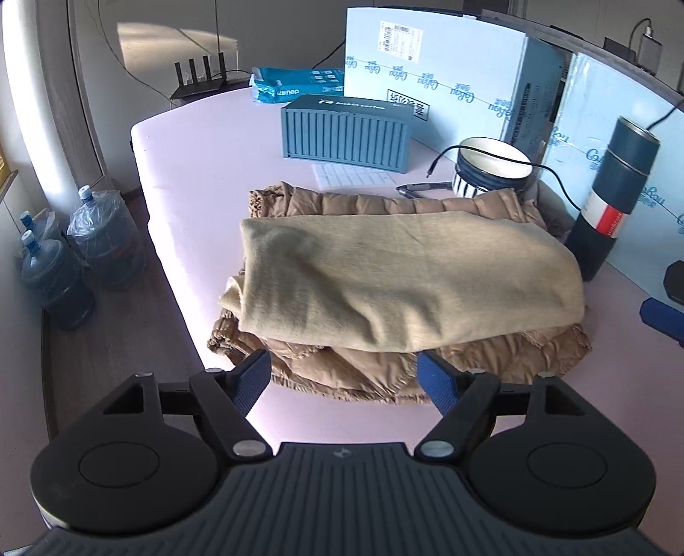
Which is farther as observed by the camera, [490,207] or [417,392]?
[490,207]

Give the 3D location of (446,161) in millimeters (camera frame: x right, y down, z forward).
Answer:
(190, -217, 534)

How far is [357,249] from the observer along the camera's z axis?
282 mm

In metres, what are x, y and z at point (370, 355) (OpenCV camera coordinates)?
(0.022, 0.060, 0.245)

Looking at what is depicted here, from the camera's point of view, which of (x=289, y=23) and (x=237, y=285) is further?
(x=289, y=23)

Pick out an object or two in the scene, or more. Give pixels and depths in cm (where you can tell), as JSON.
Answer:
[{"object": "pink table", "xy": [205, 170], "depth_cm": 48.9}, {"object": "black cable", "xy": [478, 150]}]

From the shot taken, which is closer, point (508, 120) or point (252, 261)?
point (252, 261)

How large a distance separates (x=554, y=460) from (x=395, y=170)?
49.4 centimetres

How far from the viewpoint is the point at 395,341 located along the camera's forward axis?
9.60 inches

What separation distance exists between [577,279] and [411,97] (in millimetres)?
490

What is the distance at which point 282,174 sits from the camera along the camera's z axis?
477 mm

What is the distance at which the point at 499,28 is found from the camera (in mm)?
321

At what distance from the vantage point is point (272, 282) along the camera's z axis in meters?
0.221

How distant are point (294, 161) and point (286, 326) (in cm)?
37.2

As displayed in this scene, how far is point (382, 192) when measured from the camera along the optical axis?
1.456 feet

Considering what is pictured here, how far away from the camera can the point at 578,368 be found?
25.7 centimetres

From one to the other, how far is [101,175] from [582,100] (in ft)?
5.538

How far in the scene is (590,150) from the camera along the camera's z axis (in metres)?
0.310
